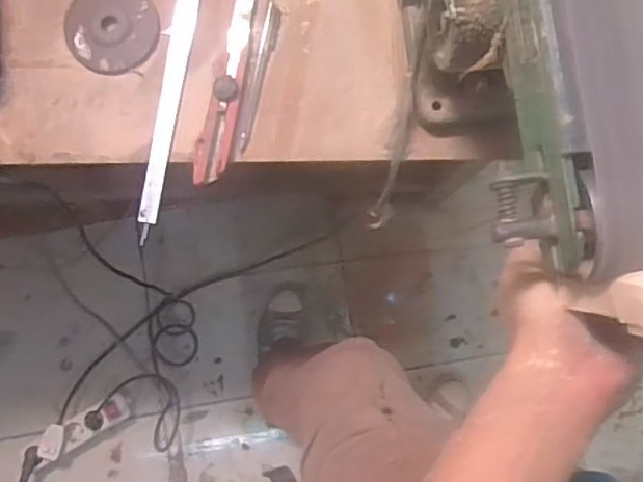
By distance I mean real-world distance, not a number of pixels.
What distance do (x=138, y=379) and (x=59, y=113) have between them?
77.2cm

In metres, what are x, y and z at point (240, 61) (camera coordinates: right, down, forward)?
(-0.075, -0.166, 0.577)

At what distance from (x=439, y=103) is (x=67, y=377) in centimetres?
99.1

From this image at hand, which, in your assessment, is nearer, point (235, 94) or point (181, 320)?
point (235, 94)

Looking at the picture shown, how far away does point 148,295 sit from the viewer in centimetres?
127.8

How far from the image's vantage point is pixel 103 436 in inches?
49.08

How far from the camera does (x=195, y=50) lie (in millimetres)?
588

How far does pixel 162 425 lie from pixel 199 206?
1.427 ft

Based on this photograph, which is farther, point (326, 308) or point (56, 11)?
point (326, 308)

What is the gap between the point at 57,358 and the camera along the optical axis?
1255 mm

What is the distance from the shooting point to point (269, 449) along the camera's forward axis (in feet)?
4.199

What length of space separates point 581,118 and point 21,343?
1237 mm

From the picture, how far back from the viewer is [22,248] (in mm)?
1273

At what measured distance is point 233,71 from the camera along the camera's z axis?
0.579 metres

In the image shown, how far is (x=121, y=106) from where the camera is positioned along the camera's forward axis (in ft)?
1.913

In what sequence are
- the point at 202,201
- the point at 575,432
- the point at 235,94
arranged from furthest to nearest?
the point at 202,201, the point at 235,94, the point at 575,432

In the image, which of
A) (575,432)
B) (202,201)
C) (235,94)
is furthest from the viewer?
(202,201)

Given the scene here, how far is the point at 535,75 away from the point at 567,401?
6.90 inches

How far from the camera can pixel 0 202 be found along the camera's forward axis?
4.642 feet

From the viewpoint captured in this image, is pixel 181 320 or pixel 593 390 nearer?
pixel 593 390

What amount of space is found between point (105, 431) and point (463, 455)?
1050 mm

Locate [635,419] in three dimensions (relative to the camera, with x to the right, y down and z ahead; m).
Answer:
(0.609, 0.345, 1.239)

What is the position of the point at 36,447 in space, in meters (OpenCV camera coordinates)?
(-0.545, 0.394, 1.217)
